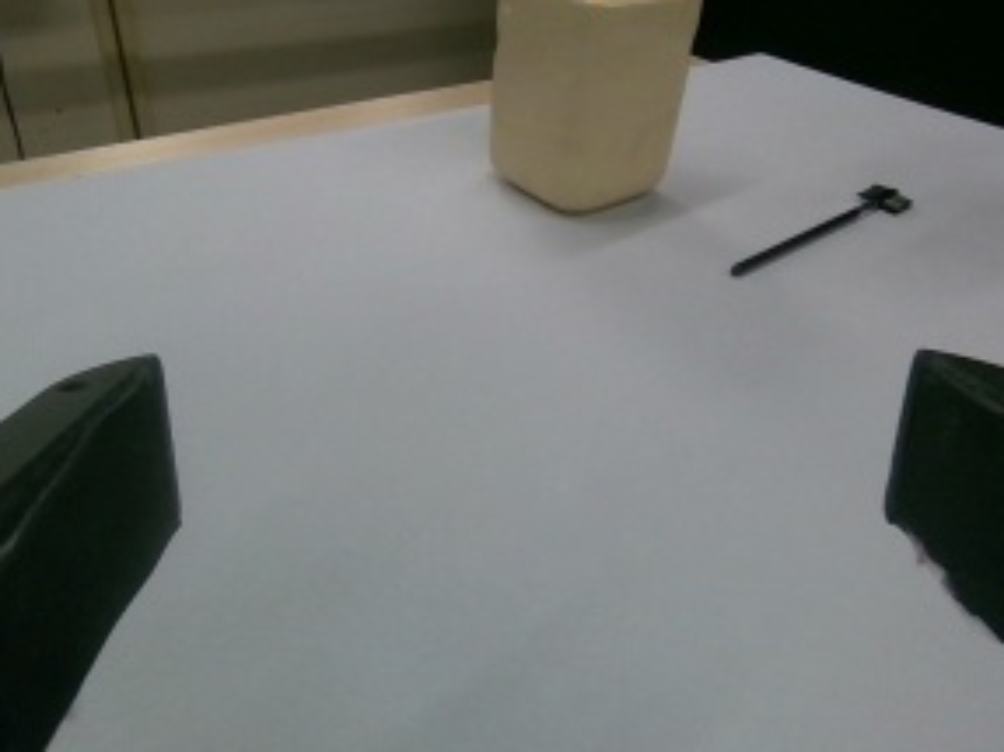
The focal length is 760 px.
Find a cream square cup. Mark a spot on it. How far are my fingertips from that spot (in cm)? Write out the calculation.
Where the fingertips would meet: pixel (520, 382), depth ≈ 11.4 cm
Cream square cup: pixel (592, 54), depth ≈ 35.7 cm
Forward = object depth - fingertip depth = 35.7 - 11.4 = 24.3 cm
Right of the fingertips ≈ 5.5 cm
Down from the fingertips ≈ -13.8 cm
Distance = √(forward² + right² + down²) = √(24.3² + 5.5² + (-13.8)²) = 28.5 cm
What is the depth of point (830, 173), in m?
0.48
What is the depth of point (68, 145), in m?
1.41
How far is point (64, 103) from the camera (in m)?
1.37
